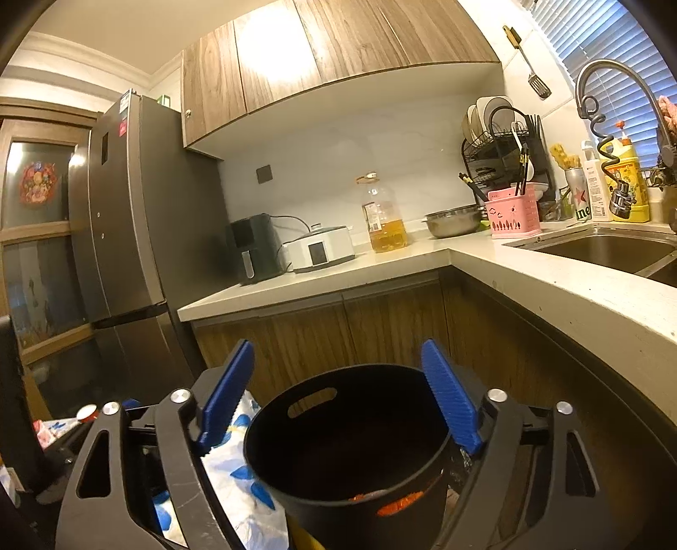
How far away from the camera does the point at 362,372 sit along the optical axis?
0.347 meters

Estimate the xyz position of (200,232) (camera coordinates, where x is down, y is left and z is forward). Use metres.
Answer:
(-0.212, 0.648, 1.115)

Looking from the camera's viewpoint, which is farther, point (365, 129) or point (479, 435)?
point (365, 129)

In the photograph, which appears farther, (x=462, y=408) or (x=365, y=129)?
(x=365, y=129)

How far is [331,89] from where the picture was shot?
896 mm

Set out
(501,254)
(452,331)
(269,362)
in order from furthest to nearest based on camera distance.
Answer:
(269,362) → (452,331) → (501,254)

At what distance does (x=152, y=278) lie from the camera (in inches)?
30.92

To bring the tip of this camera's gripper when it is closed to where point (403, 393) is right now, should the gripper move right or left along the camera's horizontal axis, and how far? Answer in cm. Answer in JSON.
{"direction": "right", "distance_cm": 8.7}

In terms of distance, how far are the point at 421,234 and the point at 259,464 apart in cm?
116.6

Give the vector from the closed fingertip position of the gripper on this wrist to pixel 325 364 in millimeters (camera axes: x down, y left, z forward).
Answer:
(249, 38, 697)

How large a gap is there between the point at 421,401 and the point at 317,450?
0.169 metres

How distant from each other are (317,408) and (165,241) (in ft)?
2.970

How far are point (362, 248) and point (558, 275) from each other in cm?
104.8

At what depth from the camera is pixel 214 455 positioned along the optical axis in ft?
0.978

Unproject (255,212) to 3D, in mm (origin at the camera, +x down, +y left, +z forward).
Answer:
(-354, 445, 1353)

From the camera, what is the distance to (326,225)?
1296mm

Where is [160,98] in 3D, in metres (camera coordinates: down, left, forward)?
(-0.921, 0.907, 0.877)

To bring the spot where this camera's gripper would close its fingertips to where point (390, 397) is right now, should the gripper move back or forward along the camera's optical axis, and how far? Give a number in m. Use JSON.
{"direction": "forward", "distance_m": 0.202}

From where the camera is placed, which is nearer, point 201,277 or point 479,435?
point 479,435

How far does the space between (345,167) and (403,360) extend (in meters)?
0.951

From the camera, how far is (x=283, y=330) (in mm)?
831

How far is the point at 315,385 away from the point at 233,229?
3.214ft

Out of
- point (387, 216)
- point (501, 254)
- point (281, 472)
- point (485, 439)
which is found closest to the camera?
point (485, 439)

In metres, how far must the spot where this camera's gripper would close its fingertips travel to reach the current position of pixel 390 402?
0.258

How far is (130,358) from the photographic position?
850 millimetres

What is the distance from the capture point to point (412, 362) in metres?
0.779

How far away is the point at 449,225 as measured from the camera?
986 mm
